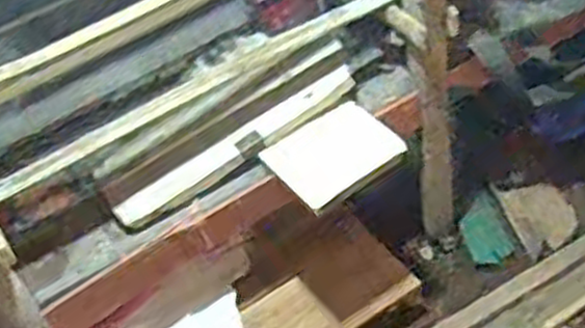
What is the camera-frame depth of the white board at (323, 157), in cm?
138.5
